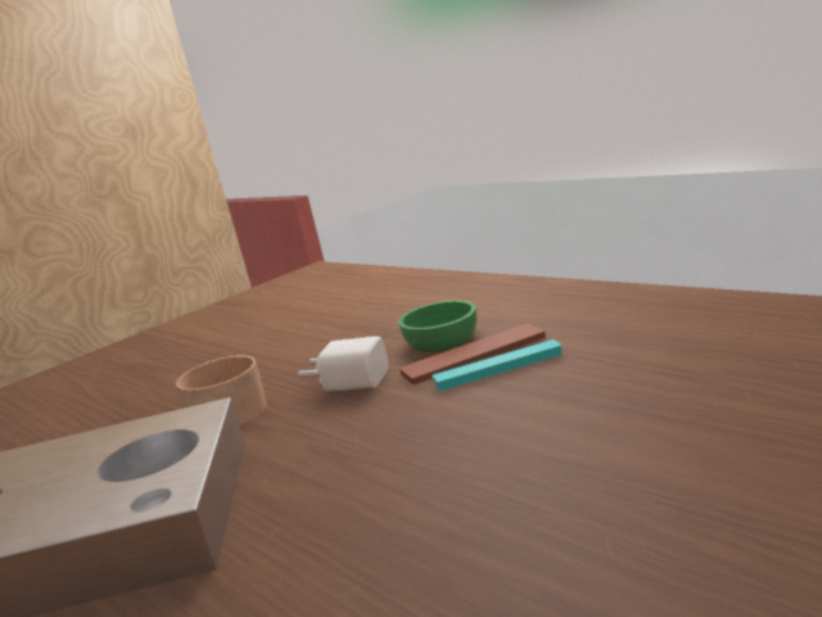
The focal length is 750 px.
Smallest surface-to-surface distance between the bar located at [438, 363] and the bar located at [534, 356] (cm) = 1 cm
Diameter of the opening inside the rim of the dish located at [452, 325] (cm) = 5 cm
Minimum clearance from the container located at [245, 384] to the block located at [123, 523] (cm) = 3 cm
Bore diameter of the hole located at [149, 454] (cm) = 5 cm
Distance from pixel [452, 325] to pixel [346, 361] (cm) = 8 cm
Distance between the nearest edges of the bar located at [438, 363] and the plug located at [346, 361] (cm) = 1 cm
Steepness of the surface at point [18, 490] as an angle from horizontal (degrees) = 0°
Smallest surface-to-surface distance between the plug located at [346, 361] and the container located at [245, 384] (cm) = 2 cm
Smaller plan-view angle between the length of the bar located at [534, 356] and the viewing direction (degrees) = 80°
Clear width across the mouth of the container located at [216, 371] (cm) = 5 cm
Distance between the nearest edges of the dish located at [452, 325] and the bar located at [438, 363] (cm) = 1 cm
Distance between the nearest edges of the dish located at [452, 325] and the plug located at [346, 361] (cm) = 2 cm
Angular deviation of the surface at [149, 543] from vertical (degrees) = 0°
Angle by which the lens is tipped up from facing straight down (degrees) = 73°
